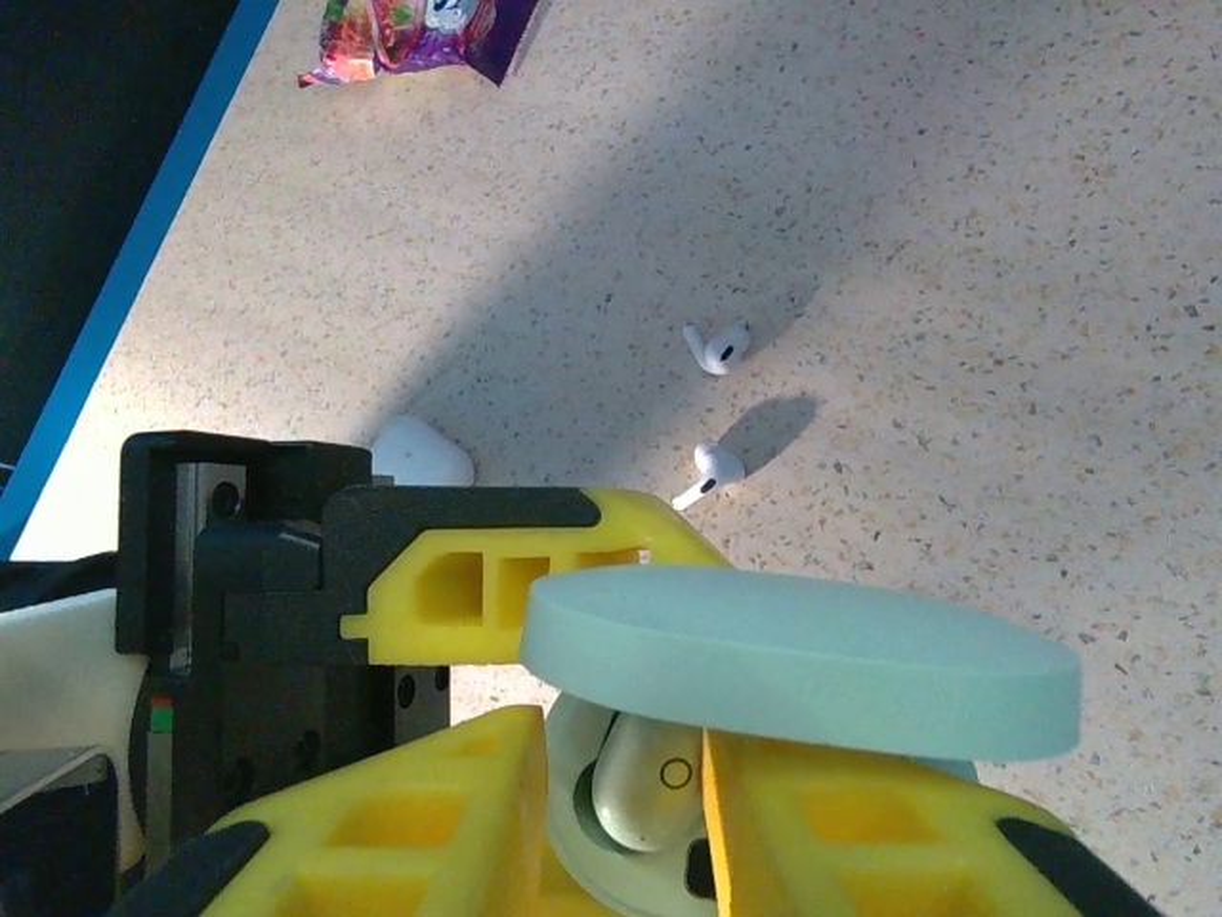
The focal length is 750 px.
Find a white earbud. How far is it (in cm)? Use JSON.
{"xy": [722, 352], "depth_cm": 30.3}
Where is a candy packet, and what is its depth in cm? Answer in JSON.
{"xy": [371, 37], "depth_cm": 44.0}
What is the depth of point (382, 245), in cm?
43.5
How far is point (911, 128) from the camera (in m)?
0.305
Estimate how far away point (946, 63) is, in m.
0.305
